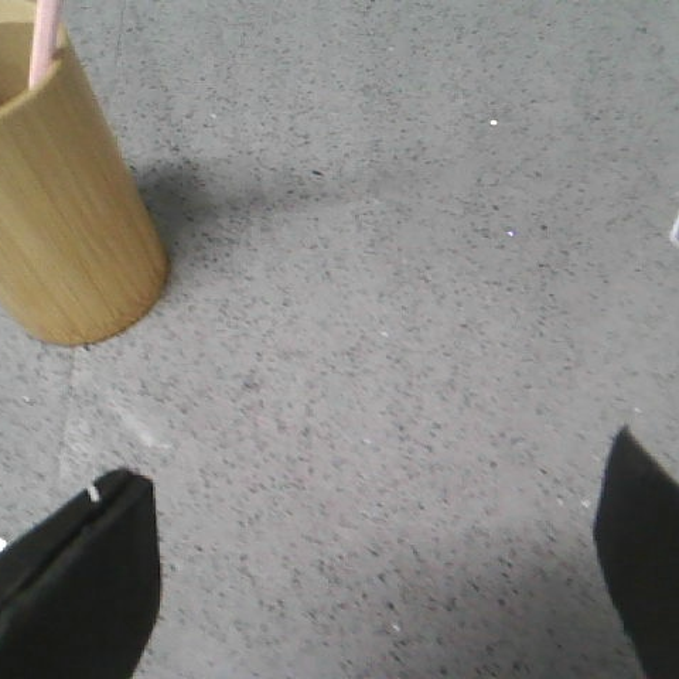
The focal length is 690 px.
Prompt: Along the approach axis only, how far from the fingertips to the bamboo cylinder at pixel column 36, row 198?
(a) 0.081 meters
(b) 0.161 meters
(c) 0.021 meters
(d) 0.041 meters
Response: (b)

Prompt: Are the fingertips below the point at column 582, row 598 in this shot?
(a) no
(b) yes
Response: (a)

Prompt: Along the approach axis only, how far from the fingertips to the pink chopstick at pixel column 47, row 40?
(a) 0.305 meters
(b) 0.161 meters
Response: (b)

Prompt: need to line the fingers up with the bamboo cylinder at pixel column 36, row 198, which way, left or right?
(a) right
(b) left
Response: (b)

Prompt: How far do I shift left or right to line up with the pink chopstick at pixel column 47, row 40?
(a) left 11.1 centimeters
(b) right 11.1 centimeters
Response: (a)

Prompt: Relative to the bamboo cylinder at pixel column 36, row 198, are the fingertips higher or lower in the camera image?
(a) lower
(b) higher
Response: (a)

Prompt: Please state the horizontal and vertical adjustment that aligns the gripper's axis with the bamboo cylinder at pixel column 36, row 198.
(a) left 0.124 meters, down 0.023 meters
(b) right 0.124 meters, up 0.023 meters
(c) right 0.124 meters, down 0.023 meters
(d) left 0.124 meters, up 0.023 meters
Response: (d)

